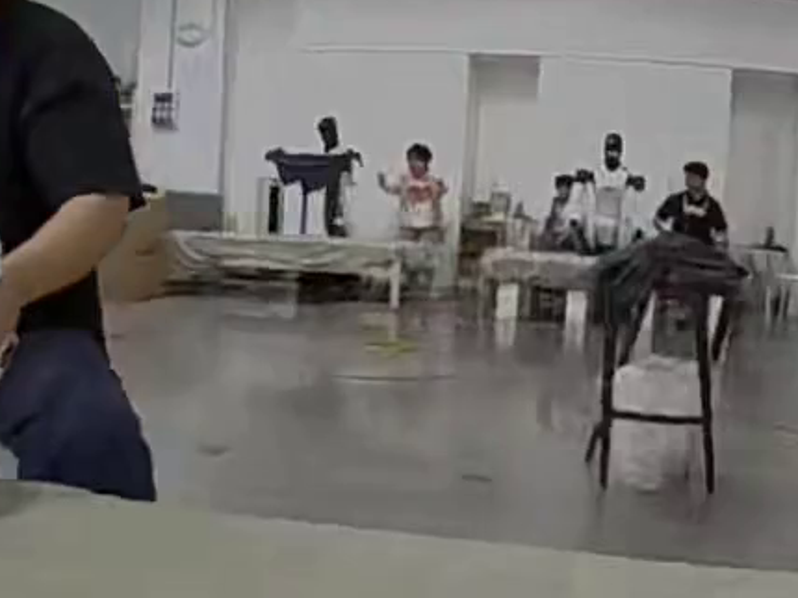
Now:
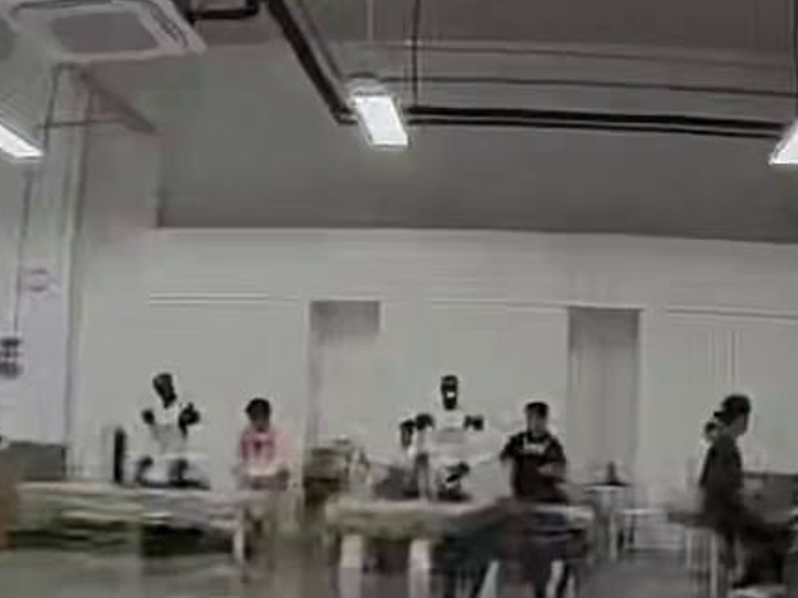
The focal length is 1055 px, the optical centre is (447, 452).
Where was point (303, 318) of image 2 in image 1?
[462, 71]
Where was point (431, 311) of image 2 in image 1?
[593, 67]
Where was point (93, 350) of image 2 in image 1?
[249, 102]
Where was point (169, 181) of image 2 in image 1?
out of view
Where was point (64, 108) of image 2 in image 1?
out of view
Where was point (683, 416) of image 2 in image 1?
out of view
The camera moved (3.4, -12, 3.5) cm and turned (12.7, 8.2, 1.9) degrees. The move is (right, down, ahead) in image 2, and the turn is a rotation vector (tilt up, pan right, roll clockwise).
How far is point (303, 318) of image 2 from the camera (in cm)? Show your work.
Same point in image 1: (462, 71)
Lens distortion: too large to triangulate
Depth ≈ 912.6 cm
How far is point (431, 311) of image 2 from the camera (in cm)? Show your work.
Same point in image 1: (593, 67)
Lens distortion: too large to triangulate
Depth ≈ 910.4 cm
